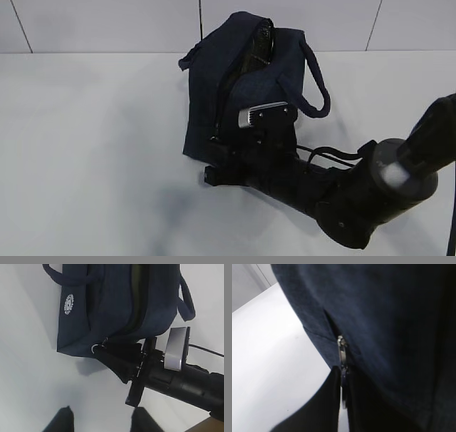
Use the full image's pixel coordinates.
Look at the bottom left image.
<question>lateral offset of the pale green strip at pixel (x=135, y=289) from the gripper fingers, in centimeters?</question>
<answer>right: 3.7</answer>
<question>From the wrist camera's point of view, how high or low is the pale green strip at pixel (x=135, y=289) relative to the gripper's aim, in centimeters?</question>
<answer>up: 2.8</answer>
<question>Need depth of the pale green strip at pixel (x=135, y=289) from the camera. Report lengths in centimeters. Number only.</question>
<answer>30.5</answer>
